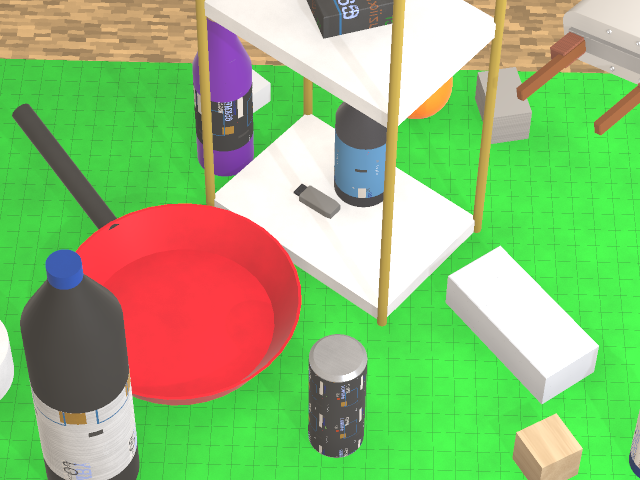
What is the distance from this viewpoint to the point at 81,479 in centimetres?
187.0

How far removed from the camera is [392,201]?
6.197ft

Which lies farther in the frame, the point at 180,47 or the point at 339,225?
the point at 180,47

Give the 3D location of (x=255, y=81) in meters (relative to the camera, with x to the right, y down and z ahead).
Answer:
(-0.069, -0.171, 2.205)

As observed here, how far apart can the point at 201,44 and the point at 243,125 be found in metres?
0.190

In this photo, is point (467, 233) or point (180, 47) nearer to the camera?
point (467, 233)

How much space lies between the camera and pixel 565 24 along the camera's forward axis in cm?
194.0

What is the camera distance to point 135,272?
2073mm

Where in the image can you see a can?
(337,395)

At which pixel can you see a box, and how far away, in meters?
(521,324), 1.985 meters

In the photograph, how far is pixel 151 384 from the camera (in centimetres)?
198.7

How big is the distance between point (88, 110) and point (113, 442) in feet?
1.637

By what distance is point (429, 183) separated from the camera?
2.155m

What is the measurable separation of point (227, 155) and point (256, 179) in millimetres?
39

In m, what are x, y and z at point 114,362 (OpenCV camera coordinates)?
(-0.176, 0.105, 1.758)

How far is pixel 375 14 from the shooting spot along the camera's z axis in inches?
73.17

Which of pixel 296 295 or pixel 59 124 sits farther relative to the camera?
pixel 59 124

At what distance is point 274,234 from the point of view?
6.848 feet

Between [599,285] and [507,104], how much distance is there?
22.9cm
